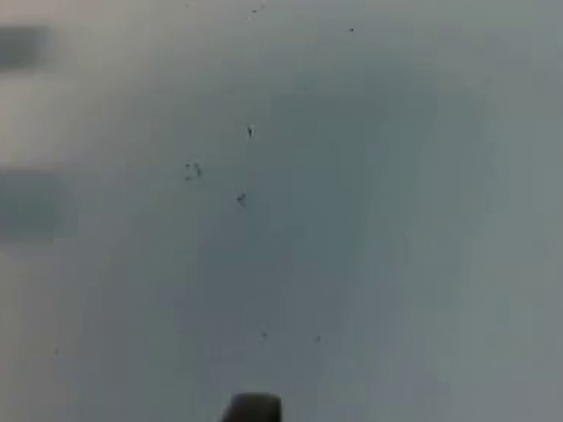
Compute the depth of the point at [539, 385] in camera coordinates. Answer in cm. Round it.
43 cm.
How much distance separates the camera from the point at [369, 57] in cm? Round it.
59 cm.
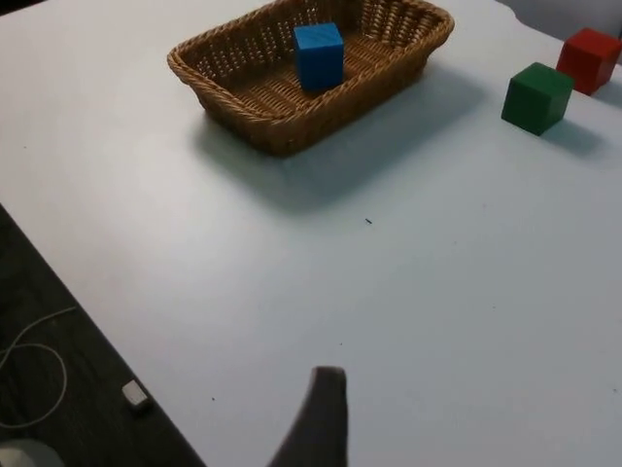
Compute the depth of the point at [284, 341] in camera coordinates. Answer in cm. Round it.
47 cm.
How much distance separates the camera from the point at [553, 214] in cm? Round it.
56 cm.
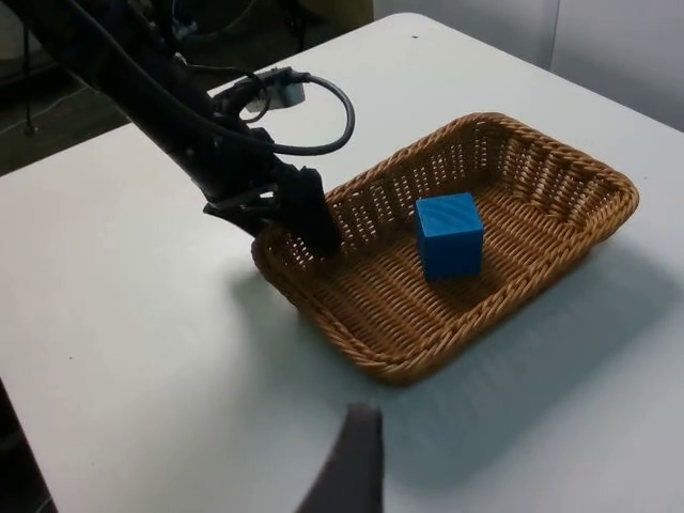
Compute the depth of the point at [92, 444] in camera coordinates. Answer in cm. Round it.
49 cm.
How much distance separates the camera from the point at [362, 263] in cm? Round it.
60 cm.
